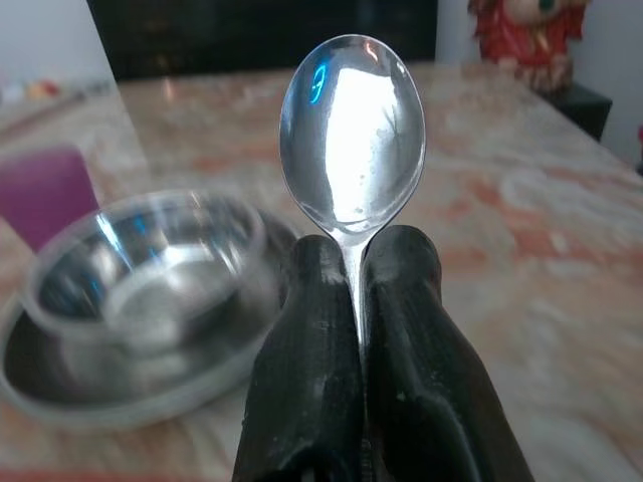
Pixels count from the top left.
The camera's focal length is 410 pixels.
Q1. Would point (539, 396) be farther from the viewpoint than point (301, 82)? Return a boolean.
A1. True

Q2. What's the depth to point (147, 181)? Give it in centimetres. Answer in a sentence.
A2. The range from the camera to point (147, 181) is 46.0 centimeters.

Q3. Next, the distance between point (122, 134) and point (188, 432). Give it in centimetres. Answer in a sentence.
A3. The distance of point (122, 134) from point (188, 432) is about 53.5 centimeters.

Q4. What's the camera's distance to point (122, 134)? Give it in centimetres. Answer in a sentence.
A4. The depth of point (122, 134) is 61.2 centimeters.

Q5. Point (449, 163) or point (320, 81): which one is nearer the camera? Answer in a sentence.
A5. Checking point (449, 163) against point (320, 81), the one with less depth is point (320, 81).

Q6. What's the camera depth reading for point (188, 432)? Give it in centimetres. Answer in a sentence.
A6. In this image, the depth of point (188, 432) is roughly 20.8 centimeters.

